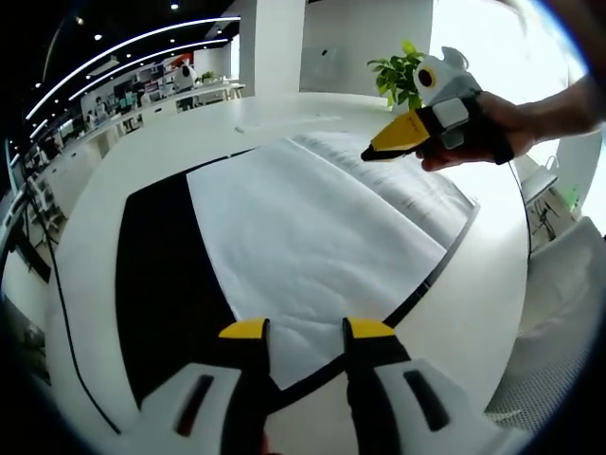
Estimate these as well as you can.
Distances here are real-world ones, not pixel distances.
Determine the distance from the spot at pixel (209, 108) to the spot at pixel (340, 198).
Around 0.785 m.

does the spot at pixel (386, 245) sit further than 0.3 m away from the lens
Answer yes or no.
No.

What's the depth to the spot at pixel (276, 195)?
Around 0.218 m.

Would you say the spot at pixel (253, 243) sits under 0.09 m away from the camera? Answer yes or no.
No.

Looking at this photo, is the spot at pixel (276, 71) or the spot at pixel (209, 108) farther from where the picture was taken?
The spot at pixel (276, 71).

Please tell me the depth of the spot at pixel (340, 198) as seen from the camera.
Around 0.215 m.

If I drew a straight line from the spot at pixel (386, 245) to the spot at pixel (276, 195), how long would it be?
Around 0.127 m.

